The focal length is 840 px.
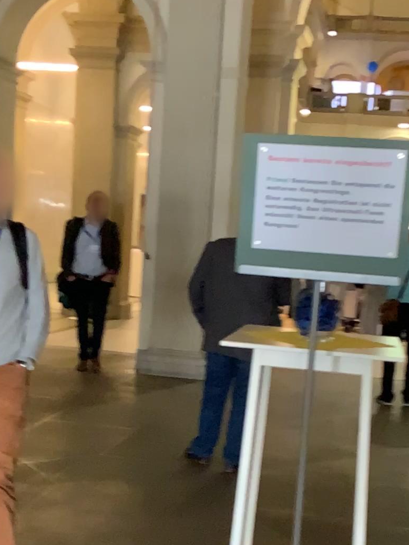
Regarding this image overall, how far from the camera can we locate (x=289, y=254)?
2.42 metres

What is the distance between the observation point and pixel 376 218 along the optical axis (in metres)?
2.37

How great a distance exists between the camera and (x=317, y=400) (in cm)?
246

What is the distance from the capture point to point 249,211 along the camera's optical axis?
246cm

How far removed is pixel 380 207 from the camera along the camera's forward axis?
2366mm

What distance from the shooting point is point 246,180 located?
246cm

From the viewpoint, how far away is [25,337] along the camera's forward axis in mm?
3425

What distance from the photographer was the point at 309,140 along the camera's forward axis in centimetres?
240

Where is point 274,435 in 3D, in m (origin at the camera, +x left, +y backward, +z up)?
(-0.21, -2.50, -0.50)

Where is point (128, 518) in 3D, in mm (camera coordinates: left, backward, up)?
(404, -4303, -1287)

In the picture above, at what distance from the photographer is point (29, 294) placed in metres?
3.46
